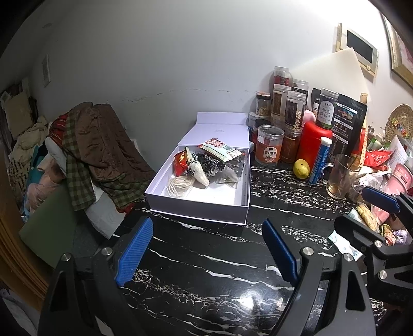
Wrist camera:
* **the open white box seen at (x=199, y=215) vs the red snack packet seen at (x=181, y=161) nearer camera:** The open white box
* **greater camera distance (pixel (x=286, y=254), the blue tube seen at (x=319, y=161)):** The blue tube seen at (x=319, y=161)
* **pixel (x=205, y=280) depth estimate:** 0.23 meters
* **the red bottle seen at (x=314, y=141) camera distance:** 0.38 meters
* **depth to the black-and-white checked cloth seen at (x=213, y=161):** 0.38 meters
